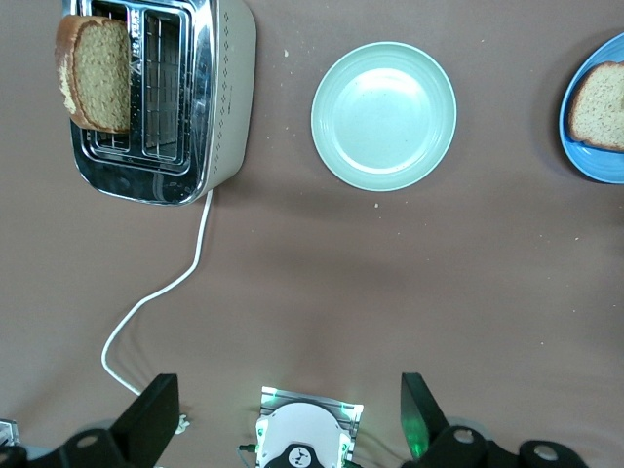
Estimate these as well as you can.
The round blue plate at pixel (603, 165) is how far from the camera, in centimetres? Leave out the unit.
53
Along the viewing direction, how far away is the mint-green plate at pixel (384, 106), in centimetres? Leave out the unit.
53
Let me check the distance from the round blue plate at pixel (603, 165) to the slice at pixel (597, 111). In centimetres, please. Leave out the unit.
8
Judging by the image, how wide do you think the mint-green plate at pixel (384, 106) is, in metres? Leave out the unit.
0.20
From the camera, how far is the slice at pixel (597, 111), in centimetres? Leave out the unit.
50
